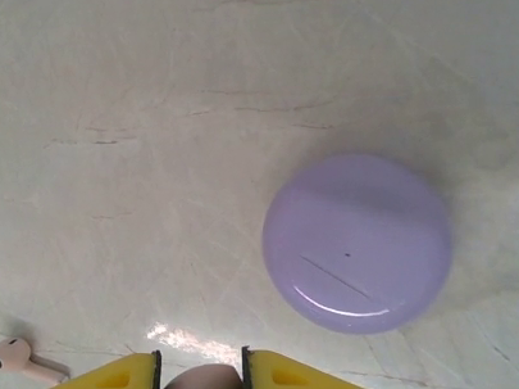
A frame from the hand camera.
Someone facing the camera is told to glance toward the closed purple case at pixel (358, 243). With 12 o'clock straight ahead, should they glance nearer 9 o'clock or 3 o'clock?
9 o'clock
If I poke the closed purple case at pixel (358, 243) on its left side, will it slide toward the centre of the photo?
No
